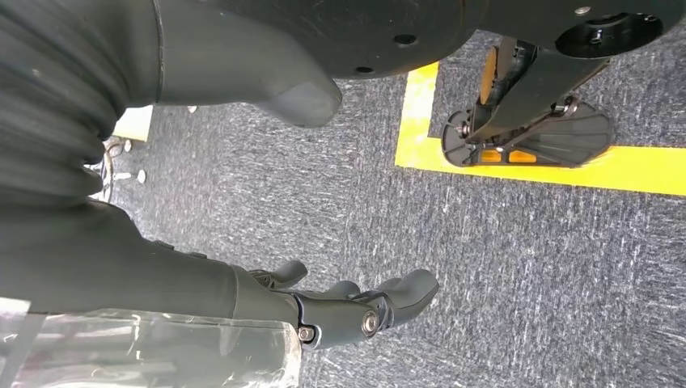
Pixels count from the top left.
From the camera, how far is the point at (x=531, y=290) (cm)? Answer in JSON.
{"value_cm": 53.4}

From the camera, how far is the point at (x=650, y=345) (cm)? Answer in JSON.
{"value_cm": 44.5}

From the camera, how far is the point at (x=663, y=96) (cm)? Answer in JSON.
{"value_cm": 45.5}

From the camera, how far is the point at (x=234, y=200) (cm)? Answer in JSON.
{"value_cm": 102.4}

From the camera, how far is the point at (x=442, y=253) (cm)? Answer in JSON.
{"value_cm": 62.5}

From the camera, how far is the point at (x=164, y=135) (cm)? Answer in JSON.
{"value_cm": 133.7}

